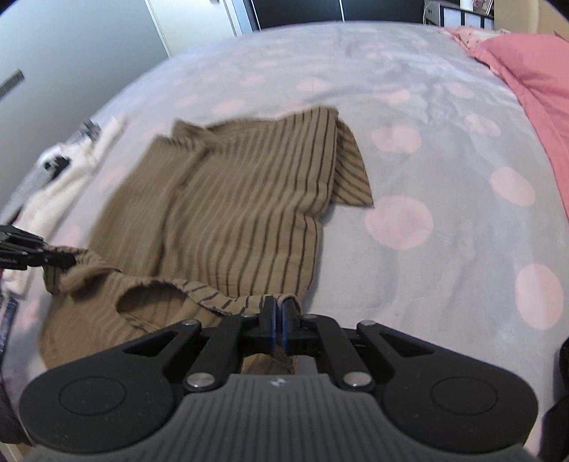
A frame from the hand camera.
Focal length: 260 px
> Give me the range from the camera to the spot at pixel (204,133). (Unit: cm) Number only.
34.1
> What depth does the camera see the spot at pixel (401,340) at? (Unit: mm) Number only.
74
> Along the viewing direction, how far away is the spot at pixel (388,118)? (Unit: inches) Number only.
13.7
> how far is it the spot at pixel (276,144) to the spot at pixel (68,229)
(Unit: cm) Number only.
38.2
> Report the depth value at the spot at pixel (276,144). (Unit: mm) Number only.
287
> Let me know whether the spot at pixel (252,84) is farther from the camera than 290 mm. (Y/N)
Y.
